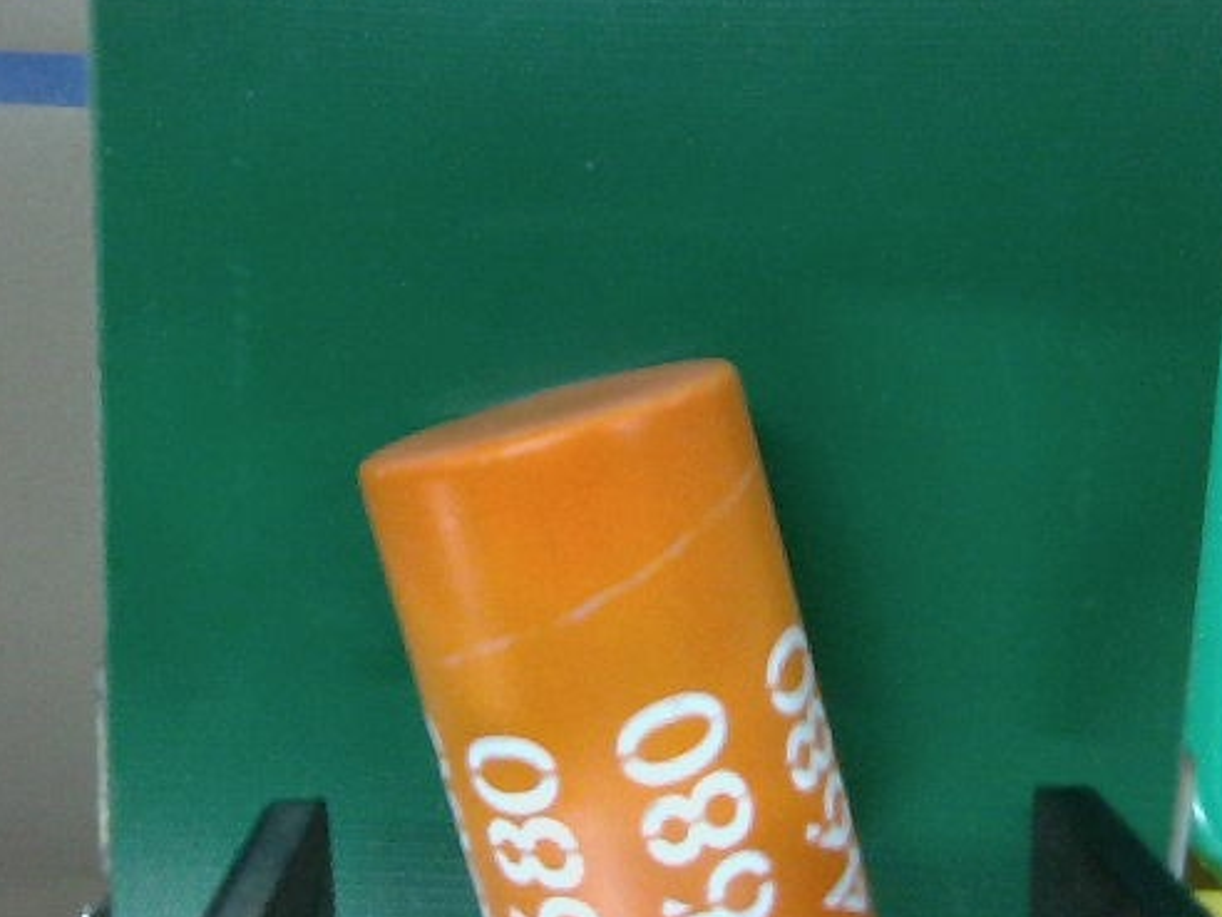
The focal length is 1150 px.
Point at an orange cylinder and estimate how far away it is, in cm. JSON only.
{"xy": [579, 547], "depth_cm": 12.1}
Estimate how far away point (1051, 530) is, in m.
0.154
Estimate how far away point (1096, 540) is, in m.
0.153
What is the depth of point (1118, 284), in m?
0.149
